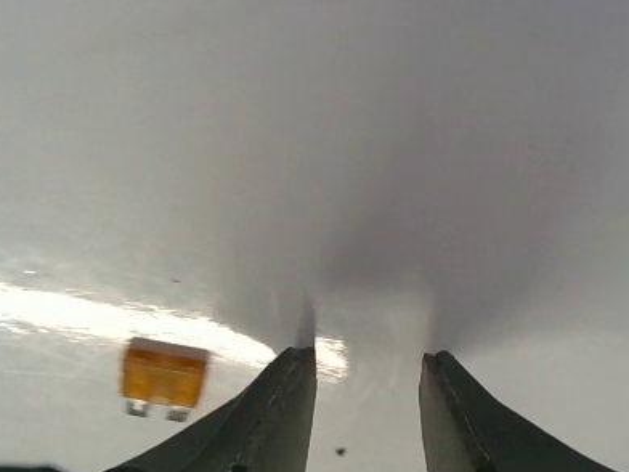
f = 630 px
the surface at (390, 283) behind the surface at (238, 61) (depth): 21 mm.
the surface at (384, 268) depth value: 139 mm.
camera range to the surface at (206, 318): 145 mm.
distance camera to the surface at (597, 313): 145 mm.
